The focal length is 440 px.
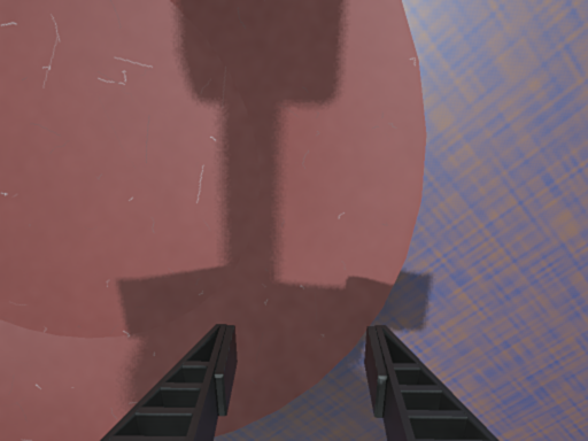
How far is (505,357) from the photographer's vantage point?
182 mm

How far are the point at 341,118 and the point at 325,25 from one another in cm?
2.5

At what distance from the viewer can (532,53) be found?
13.1cm

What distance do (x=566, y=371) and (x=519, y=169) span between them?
0.098 m

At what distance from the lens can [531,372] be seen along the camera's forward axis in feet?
0.608

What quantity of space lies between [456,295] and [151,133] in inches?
4.89

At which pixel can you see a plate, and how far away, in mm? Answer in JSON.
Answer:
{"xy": [196, 196], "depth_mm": 146}

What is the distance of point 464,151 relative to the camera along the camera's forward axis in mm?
144

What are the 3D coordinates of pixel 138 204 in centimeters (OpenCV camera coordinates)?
(-5.2, -0.5, 14.7)

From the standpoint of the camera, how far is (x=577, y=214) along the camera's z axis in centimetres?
15.4

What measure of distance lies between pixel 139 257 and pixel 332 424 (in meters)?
0.114

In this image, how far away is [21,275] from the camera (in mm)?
158

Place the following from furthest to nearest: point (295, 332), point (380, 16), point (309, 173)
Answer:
point (295, 332) → point (309, 173) → point (380, 16)

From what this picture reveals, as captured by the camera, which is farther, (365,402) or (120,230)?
(365,402)

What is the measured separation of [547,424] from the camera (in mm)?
199

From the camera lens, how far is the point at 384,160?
12.9cm

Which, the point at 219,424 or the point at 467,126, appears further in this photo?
the point at 219,424

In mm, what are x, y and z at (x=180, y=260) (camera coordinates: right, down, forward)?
(-40, 14, 156)
